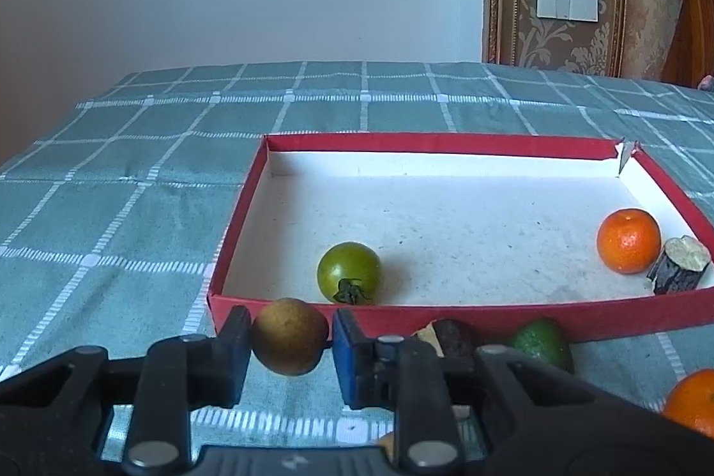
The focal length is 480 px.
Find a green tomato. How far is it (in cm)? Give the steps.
Pixel: (349, 273)
Endpoints: (317, 273), (380, 273)
Size in the image = 380 - 317 = 63 px
Actual size ≈ 3.3 cm
Distance = focal length * actual size / size in the image = 480 * 3.3 / 63 = 25.1 cm
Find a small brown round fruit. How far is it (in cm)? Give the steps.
Pixel: (288, 337)
Endpoints: (271, 370), (306, 304)
Size in the image = sqrt((306 - 271)^2 + (370 - 304)^2) = 75 px
Actual size ≈ 2.2 cm
Distance = focal length * actual size / size in the image = 480 * 2.2 / 75 = 14.1 cm
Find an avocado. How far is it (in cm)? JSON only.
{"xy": [543, 344], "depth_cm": 18.7}
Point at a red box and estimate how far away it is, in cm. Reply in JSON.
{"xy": [473, 310], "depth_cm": 20.0}
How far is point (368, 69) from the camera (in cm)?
66.6
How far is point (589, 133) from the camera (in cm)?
44.9
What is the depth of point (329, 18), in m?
0.865
